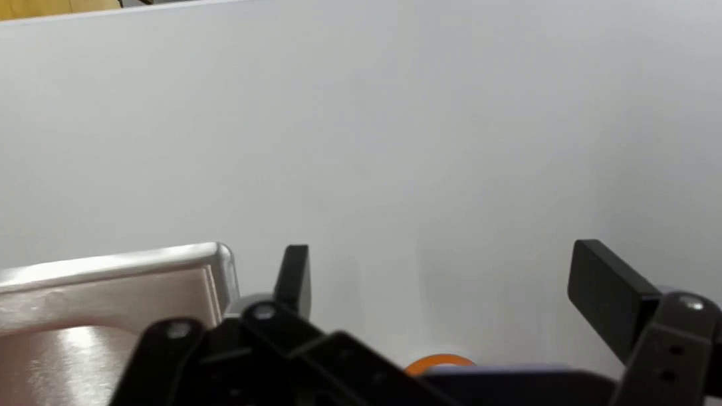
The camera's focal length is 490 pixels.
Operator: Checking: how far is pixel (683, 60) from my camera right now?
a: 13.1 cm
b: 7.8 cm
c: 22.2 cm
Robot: c: 22.2 cm
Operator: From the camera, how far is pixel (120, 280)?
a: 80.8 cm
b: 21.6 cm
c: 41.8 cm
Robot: b: 21.6 cm
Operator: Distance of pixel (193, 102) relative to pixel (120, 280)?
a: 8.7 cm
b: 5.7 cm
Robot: a: 8.7 cm
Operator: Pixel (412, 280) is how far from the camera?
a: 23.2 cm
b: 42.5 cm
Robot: a: 23.2 cm
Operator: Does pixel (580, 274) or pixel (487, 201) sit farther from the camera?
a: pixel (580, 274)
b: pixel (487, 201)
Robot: b: pixel (487, 201)
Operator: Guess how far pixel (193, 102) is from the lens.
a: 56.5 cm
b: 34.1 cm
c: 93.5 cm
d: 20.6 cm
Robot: d: 20.6 cm
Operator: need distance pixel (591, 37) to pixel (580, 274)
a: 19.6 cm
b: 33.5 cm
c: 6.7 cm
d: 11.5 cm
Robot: d: 11.5 cm
